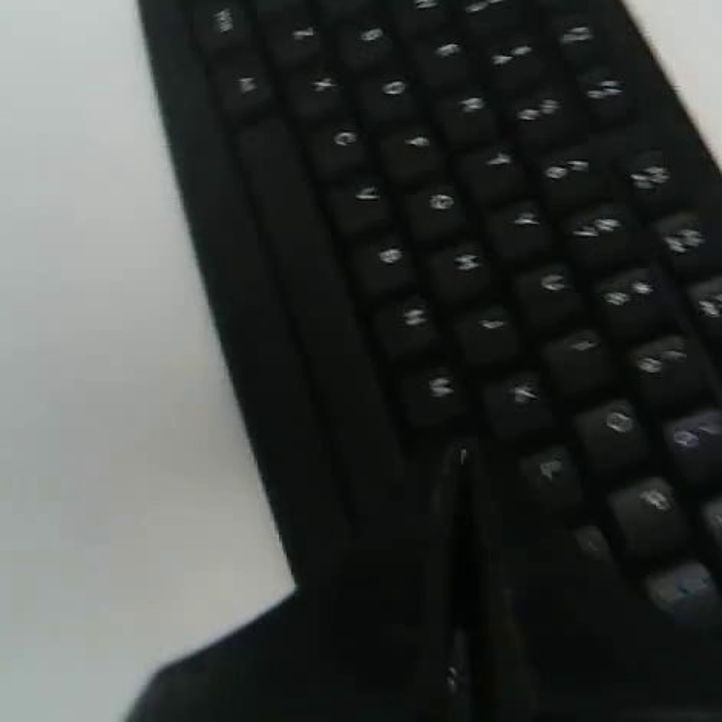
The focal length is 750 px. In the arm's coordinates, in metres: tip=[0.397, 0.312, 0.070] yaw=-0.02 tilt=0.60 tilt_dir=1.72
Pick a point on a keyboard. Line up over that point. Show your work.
Keyboard: pixel (469, 247)
Spot straight below the gripper: (481, 524)
Offset right in the image ≈ -0.004 m
Offset up in the image ≈ 0.071 m
Image right, in the arm's axes = (cos(yaw), sin(yaw)) = (cos(-0.02), sin(-0.02)) = (1.000, -0.020)
Image up, in the arm's axes = (-sin(yaw), cos(yaw)) = (0.020, 1.000)
Move = offset right × image right + offset up × image up = -0.004 × (1.000, -0.020) + 0.071 × (0.020, 1.000) = (-0.003, 0.071) m
New position = tip + move = (0.397, 0.312) + (-0.003, 0.071) = (0.394, 0.383) m
Length of the move = √((-0.003)² + 0.071²) = 0.071 m
Already lined up (within 0.02 m)? 0.071 ≥ 0.02, so no
